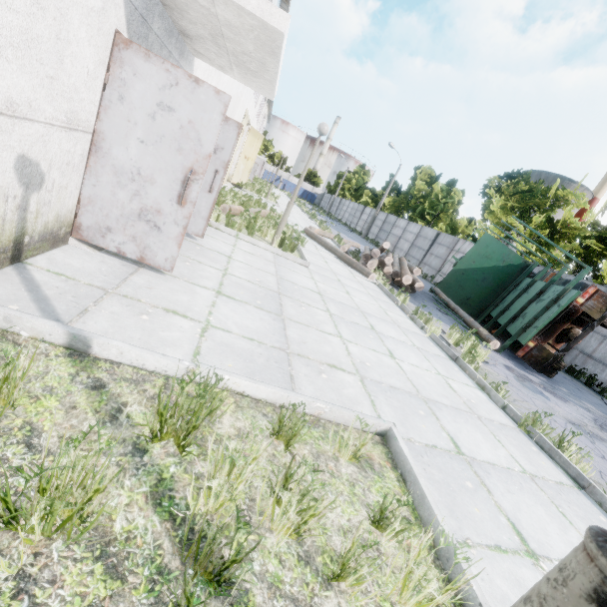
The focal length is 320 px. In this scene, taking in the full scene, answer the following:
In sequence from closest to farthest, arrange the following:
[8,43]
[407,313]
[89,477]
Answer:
[89,477]
[8,43]
[407,313]

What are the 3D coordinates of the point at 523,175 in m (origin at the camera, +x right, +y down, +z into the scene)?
(15.04, -8.76, 21.66)

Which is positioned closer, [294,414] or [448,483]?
[294,414]

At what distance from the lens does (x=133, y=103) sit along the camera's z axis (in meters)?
3.42

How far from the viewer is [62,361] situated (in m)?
2.24

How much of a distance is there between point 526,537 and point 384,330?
4072 millimetres

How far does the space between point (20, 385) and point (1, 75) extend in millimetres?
2032

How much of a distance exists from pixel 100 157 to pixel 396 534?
14.7 feet

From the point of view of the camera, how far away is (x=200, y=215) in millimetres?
6091

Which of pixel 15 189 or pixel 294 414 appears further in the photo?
pixel 15 189

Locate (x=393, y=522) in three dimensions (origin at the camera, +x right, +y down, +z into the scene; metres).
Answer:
(0.58, 1.41, 2.04)

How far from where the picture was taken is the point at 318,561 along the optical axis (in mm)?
1761

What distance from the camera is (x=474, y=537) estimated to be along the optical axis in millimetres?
2431

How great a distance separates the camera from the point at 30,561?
1.28 m

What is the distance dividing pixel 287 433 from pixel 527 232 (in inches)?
994

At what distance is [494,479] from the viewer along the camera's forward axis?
3.29m

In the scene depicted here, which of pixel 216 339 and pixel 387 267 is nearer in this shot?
pixel 216 339

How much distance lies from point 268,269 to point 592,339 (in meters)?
14.6

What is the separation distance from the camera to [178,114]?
11.5 feet

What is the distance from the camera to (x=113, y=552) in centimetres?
141

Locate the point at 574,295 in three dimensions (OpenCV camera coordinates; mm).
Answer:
(7434, -232, 8642)

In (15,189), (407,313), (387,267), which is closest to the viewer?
(15,189)

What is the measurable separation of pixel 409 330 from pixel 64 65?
700 cm
